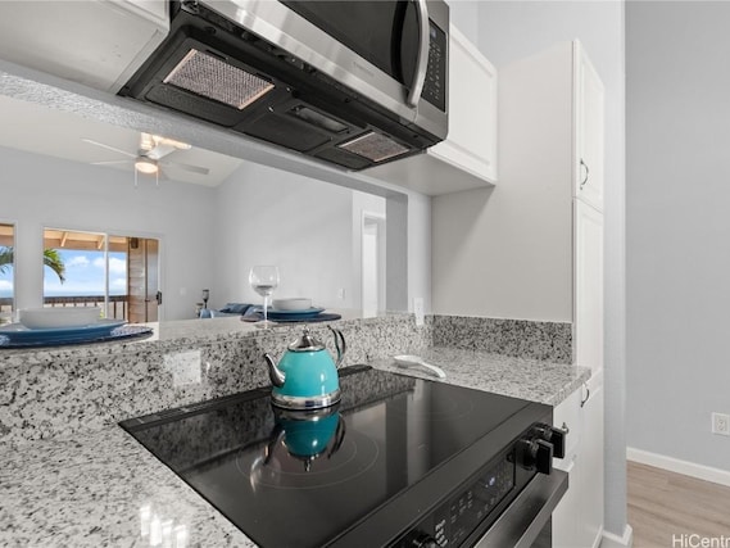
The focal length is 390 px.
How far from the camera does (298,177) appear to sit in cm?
530

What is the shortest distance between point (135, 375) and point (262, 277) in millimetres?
531

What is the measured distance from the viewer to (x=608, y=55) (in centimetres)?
176

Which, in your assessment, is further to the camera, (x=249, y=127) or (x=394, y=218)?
(x=394, y=218)

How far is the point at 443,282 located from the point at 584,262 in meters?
0.56

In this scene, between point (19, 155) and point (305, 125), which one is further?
point (19, 155)

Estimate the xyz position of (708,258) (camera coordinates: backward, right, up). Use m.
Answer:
(-2.28, 2.02, 0.09)

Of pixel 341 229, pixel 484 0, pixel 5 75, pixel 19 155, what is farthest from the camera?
pixel 19 155

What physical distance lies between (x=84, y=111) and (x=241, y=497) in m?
0.84

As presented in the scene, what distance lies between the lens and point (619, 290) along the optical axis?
69.6 inches

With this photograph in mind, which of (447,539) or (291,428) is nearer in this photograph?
(447,539)

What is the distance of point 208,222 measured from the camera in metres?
7.82

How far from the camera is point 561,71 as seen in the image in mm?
1403

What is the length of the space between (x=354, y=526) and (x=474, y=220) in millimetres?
1380

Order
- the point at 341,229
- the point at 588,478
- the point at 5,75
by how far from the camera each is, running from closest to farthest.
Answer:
1. the point at 5,75
2. the point at 588,478
3. the point at 341,229

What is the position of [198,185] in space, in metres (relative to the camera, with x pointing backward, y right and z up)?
(-7.67, -3.27, 1.74)

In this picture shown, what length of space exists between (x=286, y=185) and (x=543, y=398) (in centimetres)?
507

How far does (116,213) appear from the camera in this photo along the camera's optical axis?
6.60m

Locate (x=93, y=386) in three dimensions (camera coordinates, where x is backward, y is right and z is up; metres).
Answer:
(-0.78, -0.54, -0.22)

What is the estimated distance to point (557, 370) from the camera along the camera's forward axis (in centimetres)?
134

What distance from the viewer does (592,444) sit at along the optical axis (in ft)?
5.00

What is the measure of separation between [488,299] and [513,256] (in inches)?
8.2

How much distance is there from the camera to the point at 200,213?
7.69 metres
